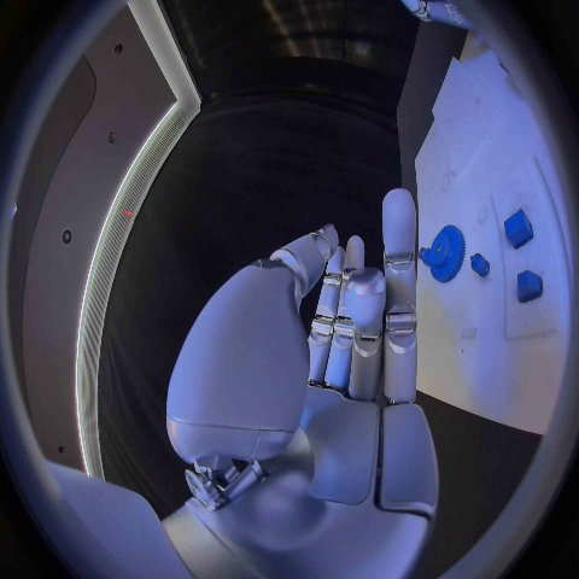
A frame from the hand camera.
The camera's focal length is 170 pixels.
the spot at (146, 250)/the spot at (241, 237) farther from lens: the spot at (146, 250)
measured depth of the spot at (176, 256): 70.8cm
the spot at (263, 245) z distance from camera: 61.0cm
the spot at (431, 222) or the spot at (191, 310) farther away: the spot at (191, 310)
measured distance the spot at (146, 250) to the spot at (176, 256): 36.6cm
